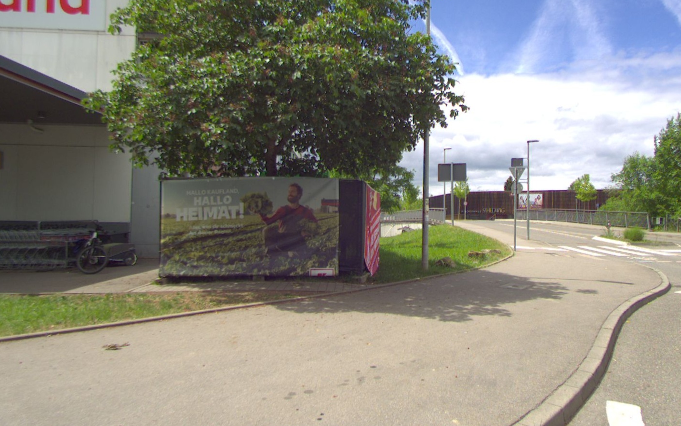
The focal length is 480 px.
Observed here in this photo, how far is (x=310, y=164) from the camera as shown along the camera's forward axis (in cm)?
1238

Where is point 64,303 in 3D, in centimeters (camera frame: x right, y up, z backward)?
(-414, -130, -747)

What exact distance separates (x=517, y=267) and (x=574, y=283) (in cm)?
277

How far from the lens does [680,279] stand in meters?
11.7

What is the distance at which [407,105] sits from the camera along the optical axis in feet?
27.7

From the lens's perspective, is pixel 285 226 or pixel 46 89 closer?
pixel 285 226

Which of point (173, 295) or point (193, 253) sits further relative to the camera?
point (193, 253)

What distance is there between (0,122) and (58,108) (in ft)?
12.3

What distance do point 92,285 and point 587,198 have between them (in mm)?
71522

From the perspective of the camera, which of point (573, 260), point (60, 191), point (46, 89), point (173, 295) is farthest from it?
point (60, 191)

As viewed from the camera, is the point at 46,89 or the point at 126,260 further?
the point at 126,260

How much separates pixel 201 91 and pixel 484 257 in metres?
9.73

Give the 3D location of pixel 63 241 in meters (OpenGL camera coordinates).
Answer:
(-7.33, -0.74, -13.17)

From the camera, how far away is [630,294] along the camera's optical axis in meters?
8.38

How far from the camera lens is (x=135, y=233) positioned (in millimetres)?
16018

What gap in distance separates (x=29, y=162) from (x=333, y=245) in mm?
11982

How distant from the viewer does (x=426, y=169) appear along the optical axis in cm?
1122

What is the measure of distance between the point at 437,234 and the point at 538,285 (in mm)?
19199

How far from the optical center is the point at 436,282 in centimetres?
957

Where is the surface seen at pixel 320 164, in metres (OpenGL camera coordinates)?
(-0.50, 1.23, -12.72)

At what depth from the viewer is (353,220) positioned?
968 cm

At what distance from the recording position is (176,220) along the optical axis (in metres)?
9.58

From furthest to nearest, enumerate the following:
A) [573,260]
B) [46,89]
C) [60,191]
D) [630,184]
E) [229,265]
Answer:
[630,184] > [60,191] > [573,260] > [46,89] > [229,265]
